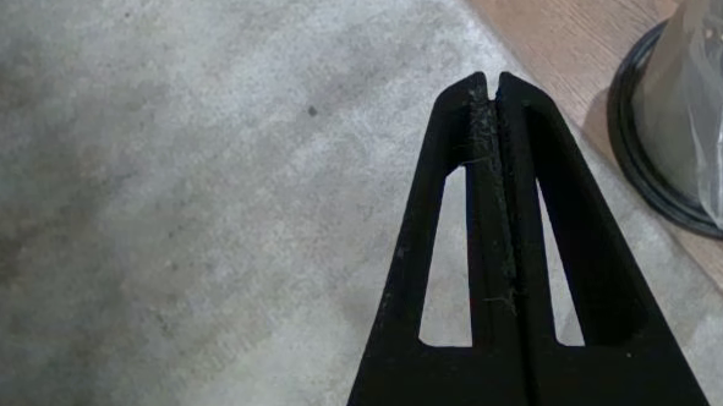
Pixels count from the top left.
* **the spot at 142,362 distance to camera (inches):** 28.8
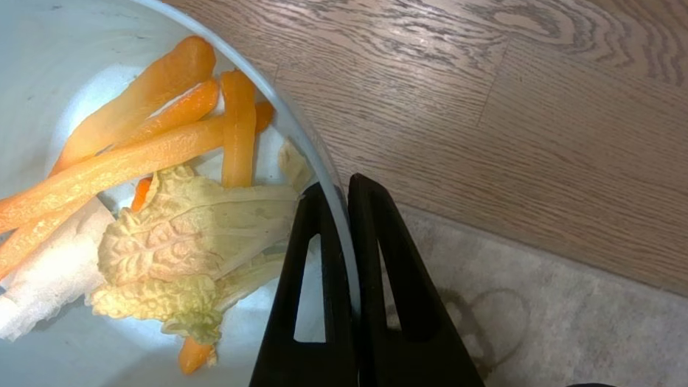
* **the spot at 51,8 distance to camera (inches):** 3.9
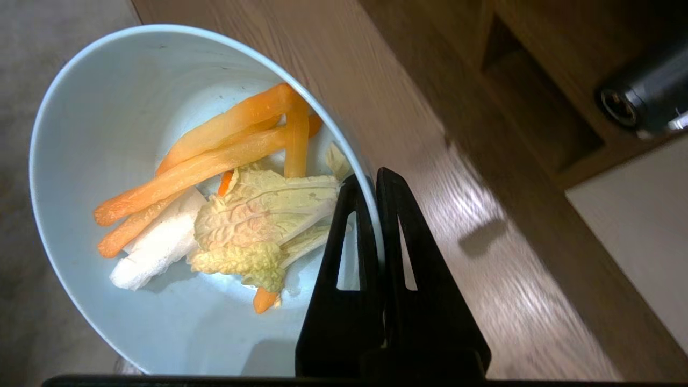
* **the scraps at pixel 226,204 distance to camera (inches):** 5.2
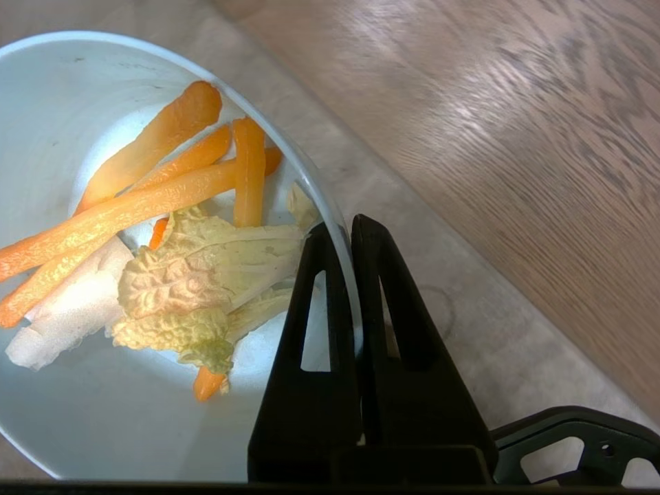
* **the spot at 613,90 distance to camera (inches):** 25.6
